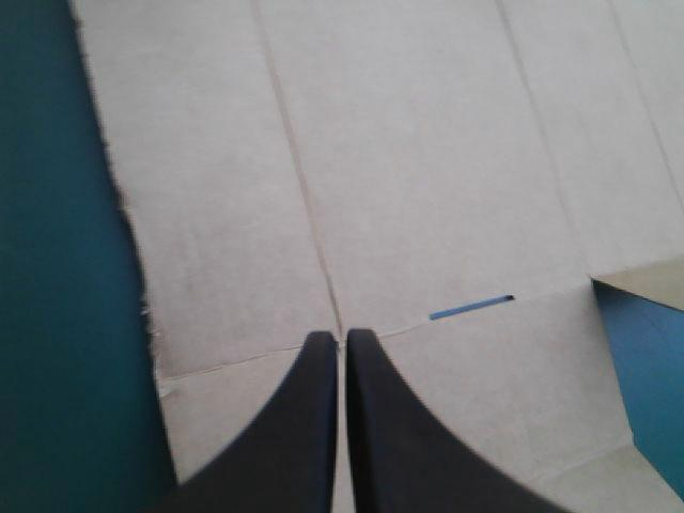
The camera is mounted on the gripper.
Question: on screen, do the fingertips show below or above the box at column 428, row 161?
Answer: Below

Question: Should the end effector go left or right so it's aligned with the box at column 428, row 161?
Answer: Right

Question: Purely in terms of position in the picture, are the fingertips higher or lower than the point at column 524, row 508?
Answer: Higher

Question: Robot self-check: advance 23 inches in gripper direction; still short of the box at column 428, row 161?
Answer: No

